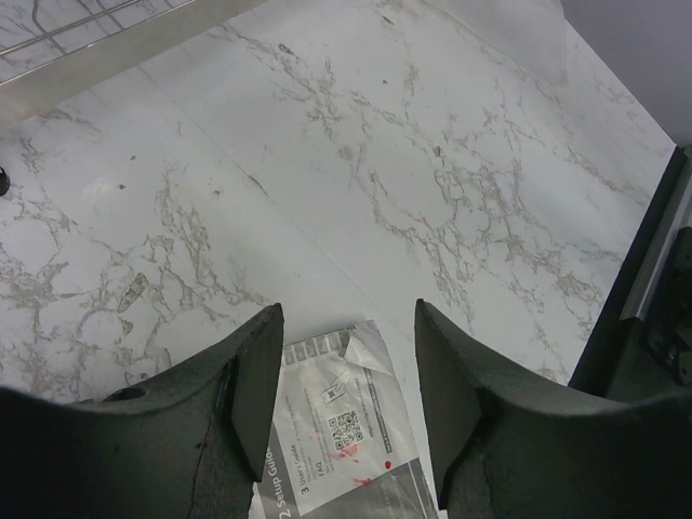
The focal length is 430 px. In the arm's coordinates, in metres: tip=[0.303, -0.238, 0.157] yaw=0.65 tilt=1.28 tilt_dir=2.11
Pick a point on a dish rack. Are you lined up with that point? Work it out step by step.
Dish rack: pixel (111, 40)
Where the gripper would land if lowered vertically: (270, 368)
Error right in the image ~ -0.112 m
Error up in the image ~ 0.154 m
Image right, in the arm's axes = (cos(yaw), sin(yaw)) = (cos(0.65), sin(0.65)) = (0.796, 0.605)
Image up, in the arm's axes = (-sin(yaw), cos(yaw)) = (-0.605, 0.796)
Move = error right * image right + error up * image up = -0.112 * (0.796, 0.605) + 0.154 * (-0.605, 0.796) = (-0.182, 0.055) m
Target = tip + move = (0.303, -0.238) + (-0.182, 0.055) = (0.121, -0.183) m
Length of the move = sqrt((-0.182)**2 + 0.055**2) = 0.190 m
Lined up (within 0.02 m)? 0.190 >= 0.02, so no
